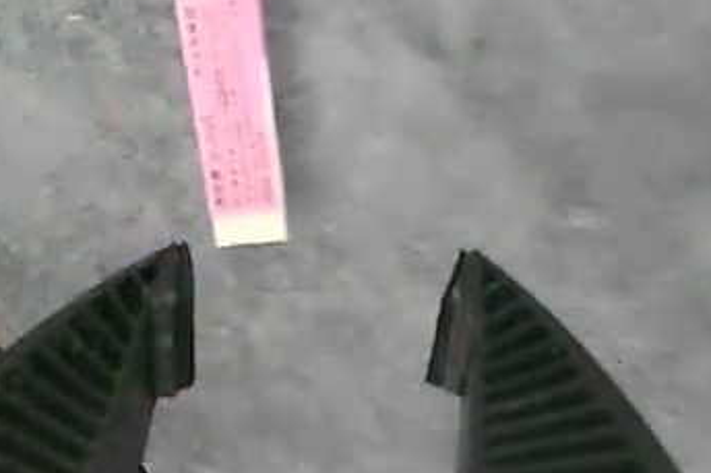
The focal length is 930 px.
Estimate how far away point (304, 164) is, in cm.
20.5
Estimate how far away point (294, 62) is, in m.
0.195
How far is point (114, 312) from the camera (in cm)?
11.5
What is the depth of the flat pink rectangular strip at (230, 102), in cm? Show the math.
Physical size ≈ 1.6 cm
Endpoints: (191, 108), (271, 97)
Size in the image = √((271 − 191)² + (108 − 97)²) = 81 px
Depth = focal length × physical size / size in the image = 930 × 1.6 / 81 = 18.4 cm
